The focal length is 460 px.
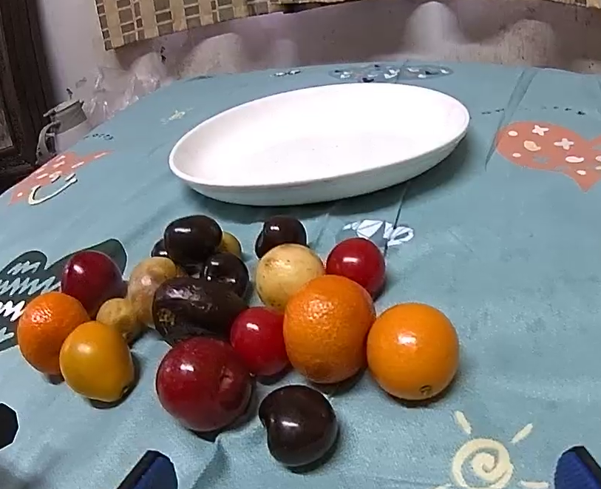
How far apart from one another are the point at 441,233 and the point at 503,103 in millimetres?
280

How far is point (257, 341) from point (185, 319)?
0.035 meters

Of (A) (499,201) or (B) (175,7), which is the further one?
(B) (175,7)

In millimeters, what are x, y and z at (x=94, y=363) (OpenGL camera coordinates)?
(-100, -52, -197)

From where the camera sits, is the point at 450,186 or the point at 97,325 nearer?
the point at 97,325

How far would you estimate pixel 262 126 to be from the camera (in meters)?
0.471

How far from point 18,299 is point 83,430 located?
0.160 metres

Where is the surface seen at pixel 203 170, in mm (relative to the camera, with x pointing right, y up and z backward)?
(-87, 67, -398)

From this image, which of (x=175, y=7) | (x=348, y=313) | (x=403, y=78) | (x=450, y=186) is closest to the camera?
(x=348, y=313)

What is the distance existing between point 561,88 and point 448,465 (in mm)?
516

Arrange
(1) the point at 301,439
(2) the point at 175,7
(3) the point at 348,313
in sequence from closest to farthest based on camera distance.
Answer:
(1) the point at 301,439
(3) the point at 348,313
(2) the point at 175,7

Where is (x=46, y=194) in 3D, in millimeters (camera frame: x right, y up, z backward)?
(-298, 69, -474)

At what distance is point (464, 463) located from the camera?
0.142 metres

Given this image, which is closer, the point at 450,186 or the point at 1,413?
the point at 1,413

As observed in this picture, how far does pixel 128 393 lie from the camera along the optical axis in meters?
0.204

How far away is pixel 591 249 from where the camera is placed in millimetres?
223

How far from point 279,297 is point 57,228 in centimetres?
28.0

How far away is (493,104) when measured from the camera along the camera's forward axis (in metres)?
0.450

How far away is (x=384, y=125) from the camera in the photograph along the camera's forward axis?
0.427 m

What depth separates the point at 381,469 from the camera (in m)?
0.148

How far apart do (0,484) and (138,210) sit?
24.5cm

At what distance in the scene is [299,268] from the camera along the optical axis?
0.716 feet

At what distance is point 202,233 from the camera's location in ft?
0.797
